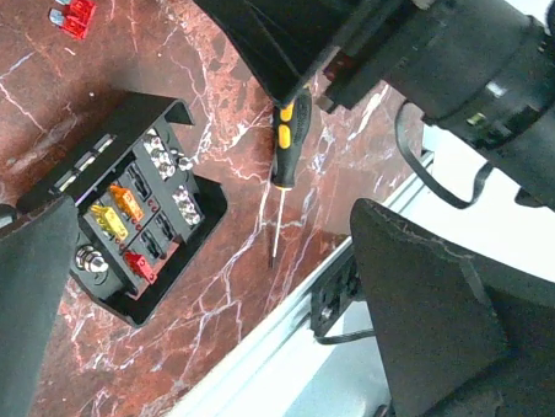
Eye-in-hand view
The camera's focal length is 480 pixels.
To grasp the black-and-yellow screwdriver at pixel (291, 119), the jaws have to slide right.
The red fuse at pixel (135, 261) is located 96 mm from the end effector's fingertips.
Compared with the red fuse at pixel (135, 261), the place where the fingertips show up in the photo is higher.
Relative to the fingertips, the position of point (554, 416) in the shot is lower.
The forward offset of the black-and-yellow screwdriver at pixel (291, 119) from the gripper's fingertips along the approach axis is 158 mm.
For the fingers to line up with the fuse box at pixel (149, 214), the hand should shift 27 mm to the left.
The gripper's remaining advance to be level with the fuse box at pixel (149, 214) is 46 mm.
